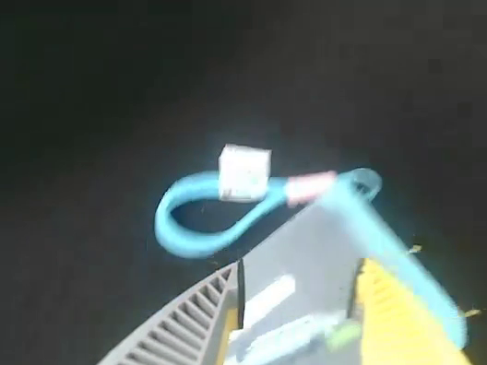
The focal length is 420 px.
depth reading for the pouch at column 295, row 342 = 26.1cm.
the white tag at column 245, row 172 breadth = 3.6cm.
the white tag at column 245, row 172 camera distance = 29.6cm.
